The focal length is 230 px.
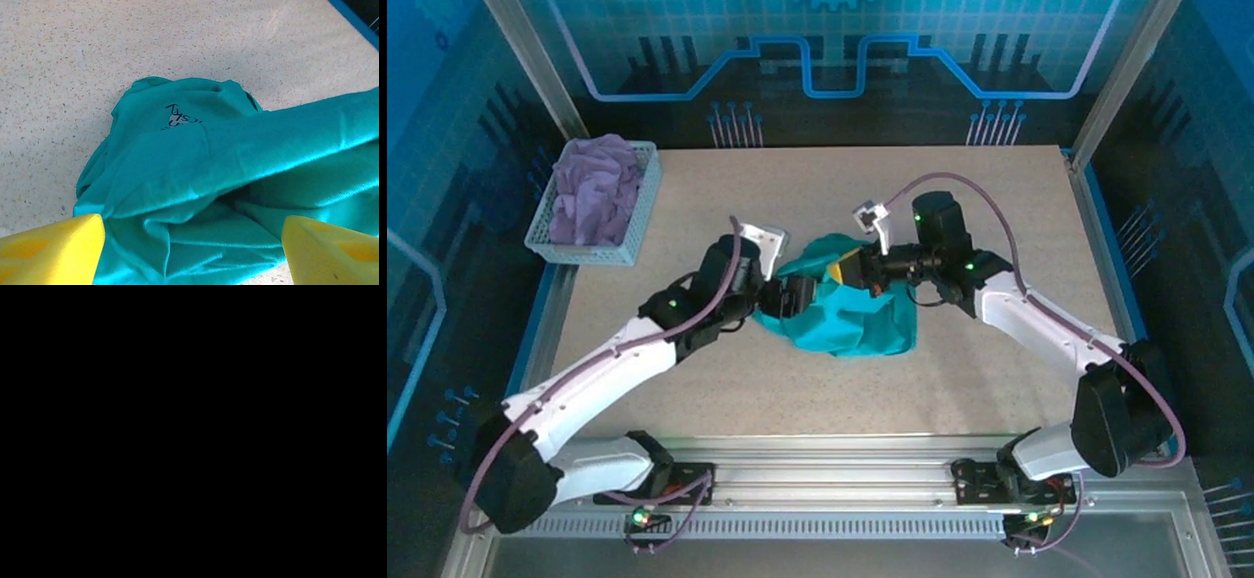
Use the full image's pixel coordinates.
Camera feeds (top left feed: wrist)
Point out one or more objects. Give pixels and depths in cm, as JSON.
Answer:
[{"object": "dark printed marking", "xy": [181, 116], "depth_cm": 30.9}]

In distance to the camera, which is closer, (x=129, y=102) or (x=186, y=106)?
(x=129, y=102)

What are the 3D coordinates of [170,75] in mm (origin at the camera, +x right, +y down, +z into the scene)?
(-31, -108, 376)

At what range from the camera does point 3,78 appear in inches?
12.42

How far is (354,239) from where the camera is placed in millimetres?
71

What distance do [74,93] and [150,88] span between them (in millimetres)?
113

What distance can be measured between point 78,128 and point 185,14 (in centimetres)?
31.0

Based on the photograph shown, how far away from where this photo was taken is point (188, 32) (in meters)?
0.431

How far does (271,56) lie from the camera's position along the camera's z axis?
44.8 centimetres

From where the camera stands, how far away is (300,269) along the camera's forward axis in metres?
0.079

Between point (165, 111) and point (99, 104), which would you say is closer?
point (165, 111)

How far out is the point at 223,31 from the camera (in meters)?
0.453

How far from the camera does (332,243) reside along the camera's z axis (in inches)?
2.66

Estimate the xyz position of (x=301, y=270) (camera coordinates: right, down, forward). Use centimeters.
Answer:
(3.9, 4.4, 7.9)

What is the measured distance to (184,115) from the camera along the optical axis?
0.311 metres

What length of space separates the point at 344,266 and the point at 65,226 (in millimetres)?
84

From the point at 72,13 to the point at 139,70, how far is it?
163 mm

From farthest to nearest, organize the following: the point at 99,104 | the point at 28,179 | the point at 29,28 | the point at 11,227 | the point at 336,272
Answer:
the point at 29,28 → the point at 99,104 → the point at 28,179 → the point at 11,227 → the point at 336,272
